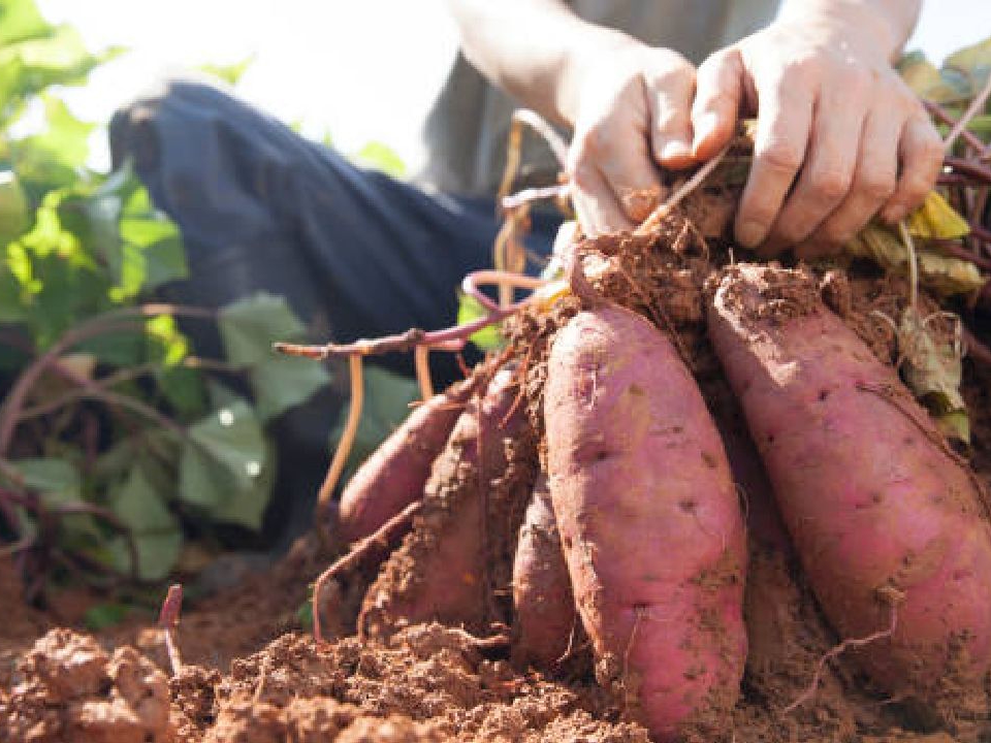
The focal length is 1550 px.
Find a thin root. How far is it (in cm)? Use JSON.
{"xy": [344, 438], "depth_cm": 65.7}
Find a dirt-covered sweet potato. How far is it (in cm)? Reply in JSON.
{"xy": [863, 484], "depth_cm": 51.8}
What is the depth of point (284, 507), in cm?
96.7
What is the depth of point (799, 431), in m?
0.529
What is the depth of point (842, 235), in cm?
58.5
